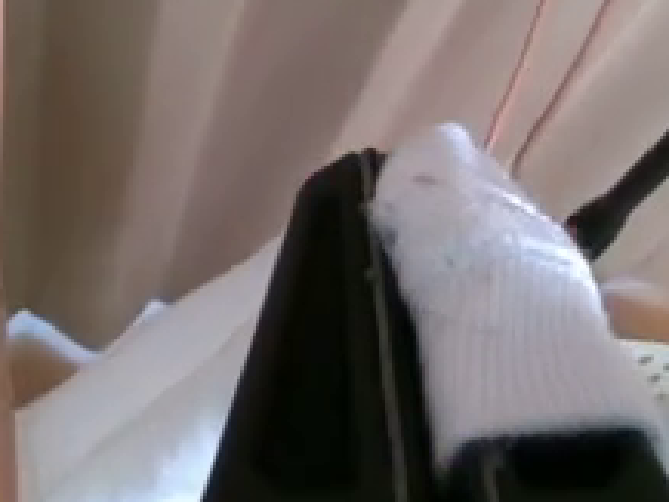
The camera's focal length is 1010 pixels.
Report the point-to-point distance between point [346, 78] and point [251, 158]. (Unit: cm) Roughly is fine. Just the number.
20

Estimate depth: point [251, 158]. (Unit: cm) Roughly is fine. Just the number.
114

Compute the depth difference, point [655, 223] minus point [482, 7]. (Unit: cm) Roughly is fine. Just the number.
51

what depth is point [377, 84] at
(Unit: cm) Roughly is fine. Just the number.
101

Which of point [578, 118] or point [346, 78] is the shorter distance from the camera?
point [346, 78]

What depth would a depth sensor at the camera report for point [63, 186], in cm? Roughly is fine. Just the number.
109

